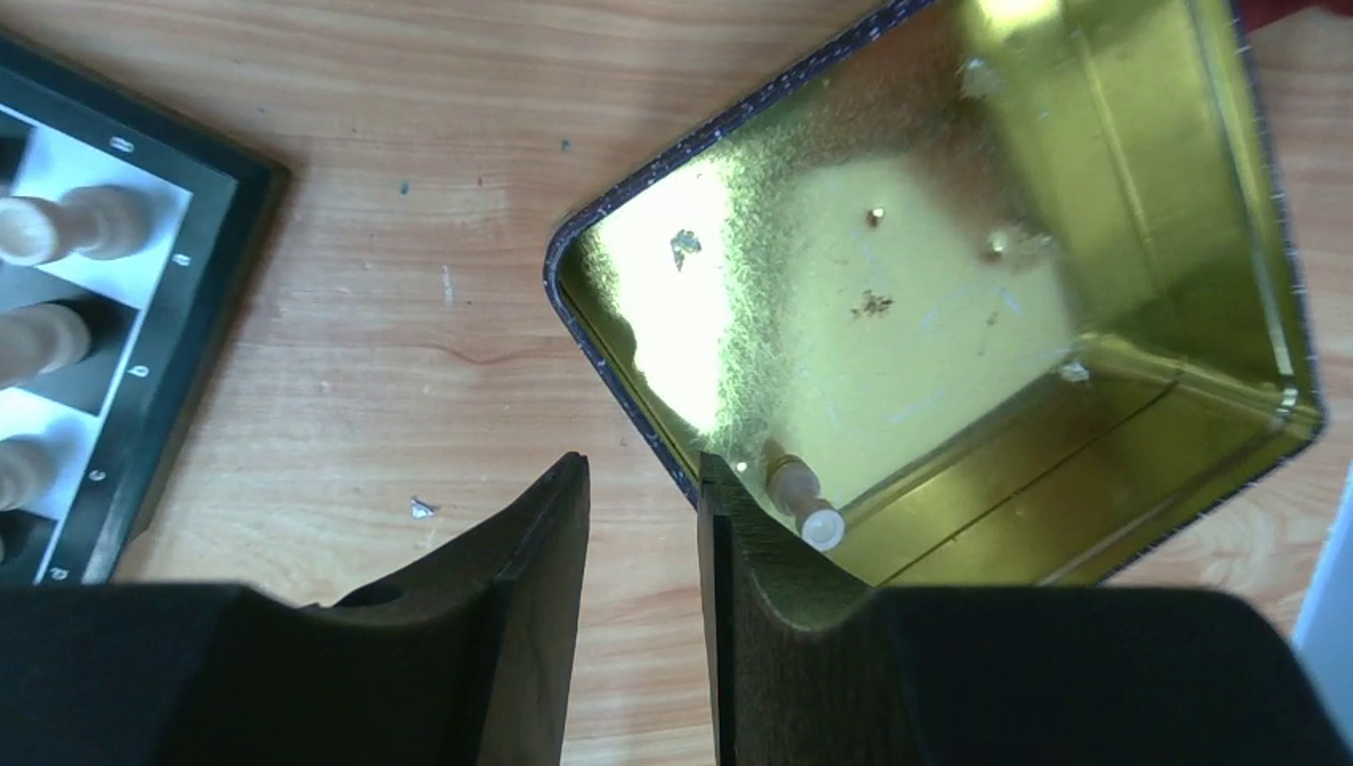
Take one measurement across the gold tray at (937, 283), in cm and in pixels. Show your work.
Real size ≈ 17.8 cm
Opposite edges: (822, 49), (1152, 545)
Size in pixels = √((1152 - 822)² + (545 - 49)²) = 596 px
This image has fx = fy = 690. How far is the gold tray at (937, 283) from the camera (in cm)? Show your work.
Depth = focal length × real size / size in pixels = 690 × 17.8 / 596 = 20.6 cm
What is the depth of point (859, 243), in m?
0.212
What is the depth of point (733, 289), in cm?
21.0
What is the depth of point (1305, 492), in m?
0.280
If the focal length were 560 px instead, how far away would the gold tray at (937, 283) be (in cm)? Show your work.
Depth = focal length × real size / size in pixels = 560 × 17.8 / 596 = 16.7 cm
